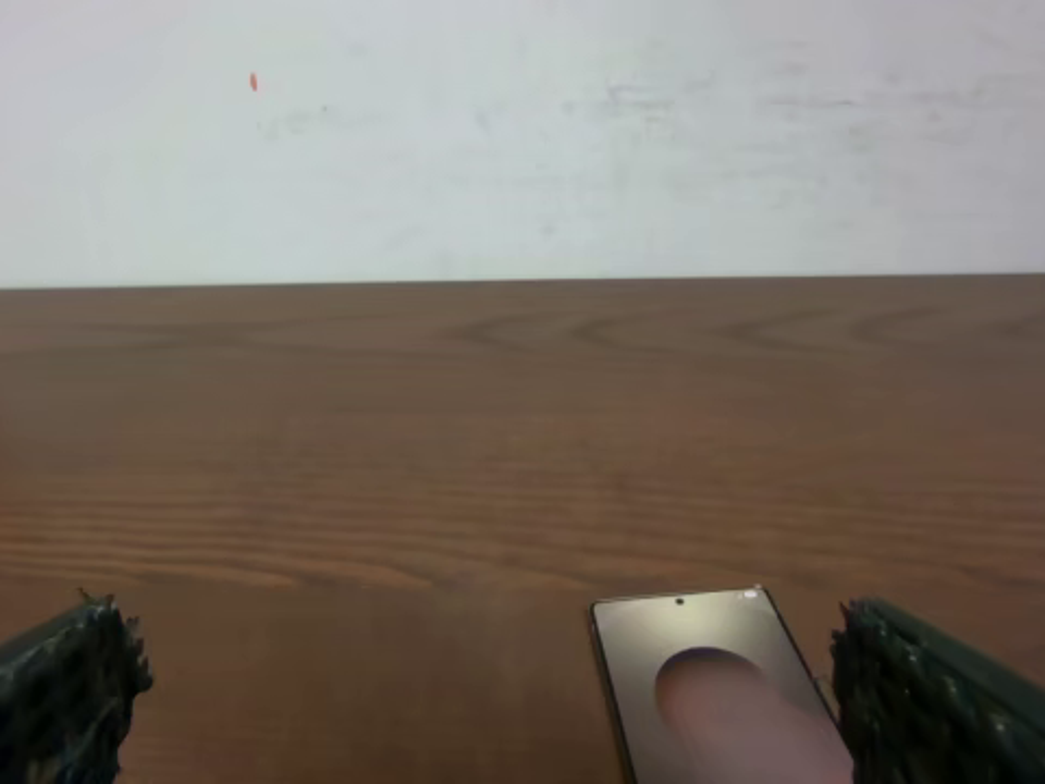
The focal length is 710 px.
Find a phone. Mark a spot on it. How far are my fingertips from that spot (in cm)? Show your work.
Where the fingertips would meet: pixel (464, 643), depth ≈ 9.5 cm
Phone: pixel (719, 711), depth ≈ 26.4 cm
Forward = object depth − fingertip depth = 26.4 − 9.5 = 16.9 cm
Right of the fingertips ≈ 9.4 cm
Down from the fingertips ≈ 8.6 cm
Distance = √(forward² + right² + down²) = √(16.9² + 9.4² + 8.6²) = 21.2 cm
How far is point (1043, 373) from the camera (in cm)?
45.3
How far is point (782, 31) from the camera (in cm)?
50.4
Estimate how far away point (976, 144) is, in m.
0.534
